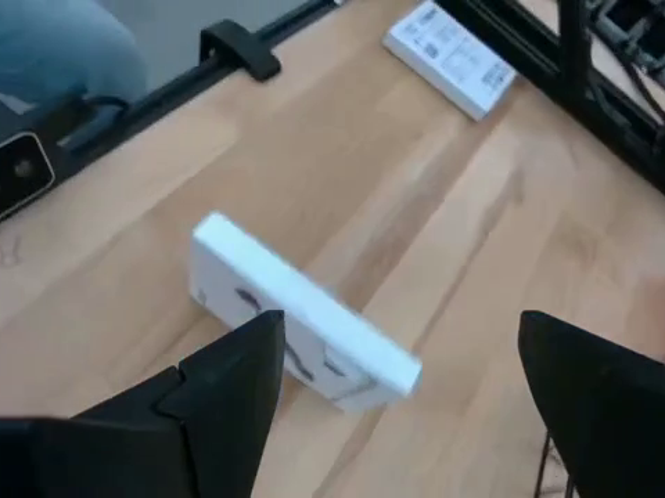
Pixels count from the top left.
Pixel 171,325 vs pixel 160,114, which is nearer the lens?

pixel 171,325

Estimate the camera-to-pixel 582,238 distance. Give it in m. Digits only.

0.389

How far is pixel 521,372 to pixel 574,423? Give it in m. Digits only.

0.252

